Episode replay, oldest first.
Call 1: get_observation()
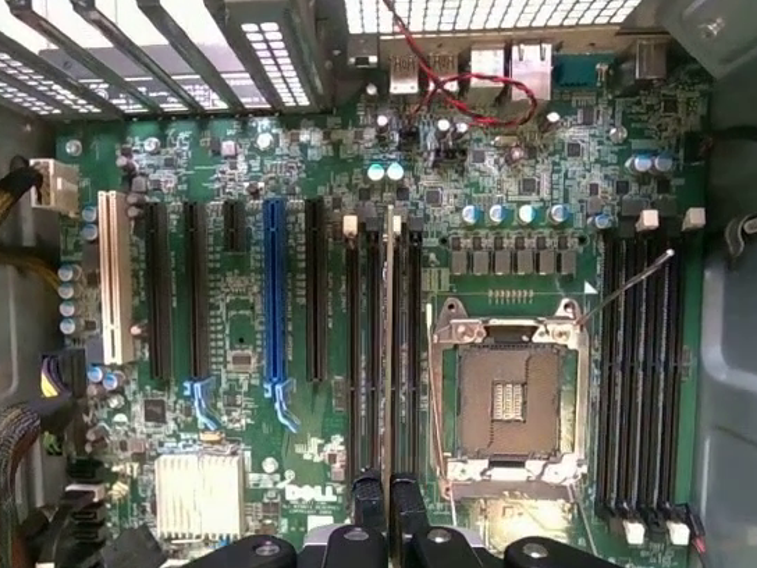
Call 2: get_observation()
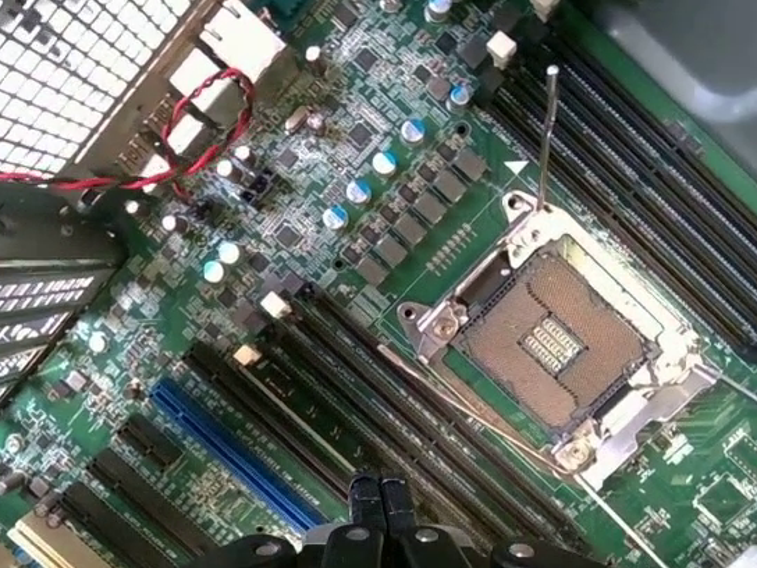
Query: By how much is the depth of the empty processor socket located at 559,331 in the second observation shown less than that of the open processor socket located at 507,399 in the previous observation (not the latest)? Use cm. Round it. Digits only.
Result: 7
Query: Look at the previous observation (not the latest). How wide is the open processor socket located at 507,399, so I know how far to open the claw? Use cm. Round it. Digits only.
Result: 7
